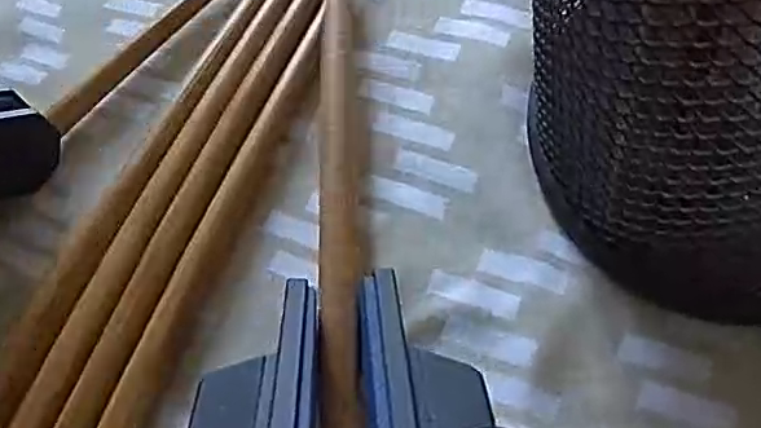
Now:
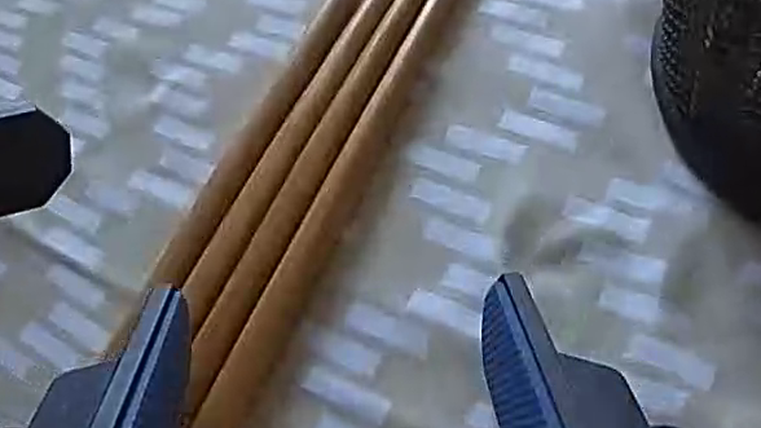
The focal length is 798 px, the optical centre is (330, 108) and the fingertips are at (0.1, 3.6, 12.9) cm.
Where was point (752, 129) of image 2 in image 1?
[631, 197]
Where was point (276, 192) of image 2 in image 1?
[135, 265]
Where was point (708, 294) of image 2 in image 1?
[582, 374]
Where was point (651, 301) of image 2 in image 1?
[519, 384]
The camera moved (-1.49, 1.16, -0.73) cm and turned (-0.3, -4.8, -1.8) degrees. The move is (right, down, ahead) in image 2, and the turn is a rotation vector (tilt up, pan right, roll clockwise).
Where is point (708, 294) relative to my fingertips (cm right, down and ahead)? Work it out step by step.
Same point in image 1: (582, 374)
Lens distortion: large, but it has little effect on this depth
Without the rotation = (582, 374) rotated by (0.3, 4.8, 1.8) degrees = (648, 386)
Disparity in y = 386 - 294 = 92 px
Pixels from centre = 386 - 108 = 278 px
Depth = (focal length · move down - pixels from centre · move ahead) / disparity = (798 · 1.16 - 278 · (-0.73)) / 92 = (925.68 - (-202.94)) / 92 = 1128.62 / 92 = 12.3 cm
Right of the camera ≈ 6.5 cm
Down from the camera ≈ 3.2 cm
Offset = (right, down, depth) - fingertips = (6.5, 3.2, 12.3) - (0.1, 3.6, 12.9) = (6.4, -0.4, -0.6) cm
Between the fingers? no
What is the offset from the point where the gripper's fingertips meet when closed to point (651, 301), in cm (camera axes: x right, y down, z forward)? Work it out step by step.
Same point in image 1: (519, 384)
Lens distortion: large, but it has little effect on this depth
Without the rotation = (519, 384) rotated by (0.3, 4.8, 1.8) degrees = (582, 393)
Disparity in y = 393 - 301 = 92 px
Pixels from centre = 393 - 108 = 285 px
Depth = (focal length · move down - pixels from centre · move ahead) / disparity = (798 · 1.16 - 285 · (-0.73)) / 92 = (925.68 - (-208.05)) / 92 = 1133.73 / 92 = 12.3 cm
Right of the camera ≈ 5.4 cm
Down from the camera ≈ 3.2 cm
Offset = (right, down, depth) - fingertips = (5.4, 3.2, 12.3) - (0.1, 3.6, 12.9) = (5.3, -0.4, -0.6) cm
Between the fingers? no
